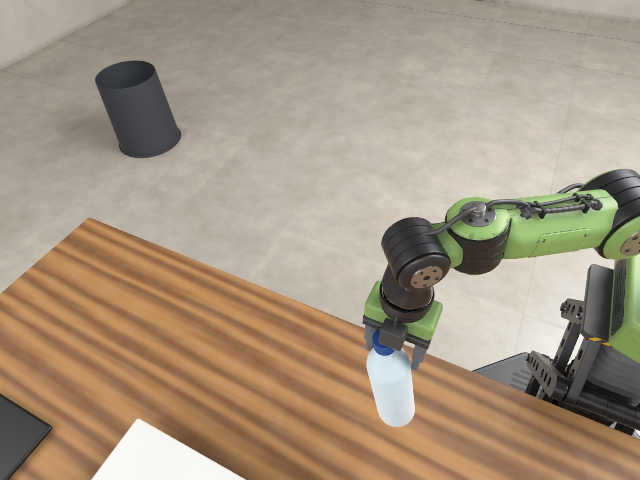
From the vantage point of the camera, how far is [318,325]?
104.9 centimetres

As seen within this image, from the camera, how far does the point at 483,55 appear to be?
11.464 feet

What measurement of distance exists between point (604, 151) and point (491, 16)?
2.001m

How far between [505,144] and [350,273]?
1.396m

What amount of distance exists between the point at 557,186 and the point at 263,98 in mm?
2009

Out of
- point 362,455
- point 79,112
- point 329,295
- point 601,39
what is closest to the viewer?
point 362,455

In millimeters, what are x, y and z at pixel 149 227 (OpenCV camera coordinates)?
(-909, -67, 2350)

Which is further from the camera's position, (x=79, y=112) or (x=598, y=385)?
(x=79, y=112)

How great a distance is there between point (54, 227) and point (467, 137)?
2465mm

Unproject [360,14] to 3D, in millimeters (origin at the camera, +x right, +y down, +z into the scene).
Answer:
(377, -2099, 4105)

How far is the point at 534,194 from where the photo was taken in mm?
2418

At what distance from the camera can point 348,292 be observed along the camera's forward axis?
2028 millimetres

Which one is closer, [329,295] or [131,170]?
[329,295]

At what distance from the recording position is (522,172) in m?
2.543

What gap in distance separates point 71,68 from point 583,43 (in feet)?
13.648

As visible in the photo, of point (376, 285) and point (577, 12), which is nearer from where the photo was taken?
point (376, 285)

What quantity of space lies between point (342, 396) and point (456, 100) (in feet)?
8.740

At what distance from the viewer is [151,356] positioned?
1.010m

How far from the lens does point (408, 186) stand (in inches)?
98.28

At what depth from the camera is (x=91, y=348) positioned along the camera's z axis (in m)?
1.028

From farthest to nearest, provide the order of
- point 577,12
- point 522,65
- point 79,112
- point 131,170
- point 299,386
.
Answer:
point 577,12
point 522,65
point 79,112
point 131,170
point 299,386

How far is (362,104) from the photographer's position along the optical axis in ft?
10.105

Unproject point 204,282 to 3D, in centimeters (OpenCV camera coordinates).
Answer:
(-30.0, 11.0, 114.5)
